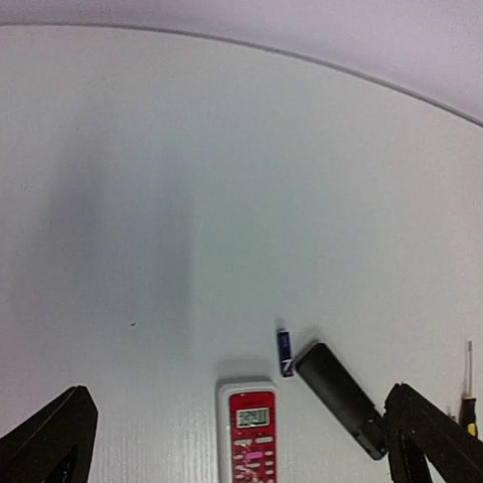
**Question:** Which way should the end effector shift to line up with the screwdriver, left or right? Tell me briefly.
**Answer:** right

**Question:** Ignoring left-right and up-down, how far ahead of the fingers along the gripper's pointing direction is the screwdriver? No need to be exact. Tell me briefly.
**Answer:** 15 cm from the fingertips.

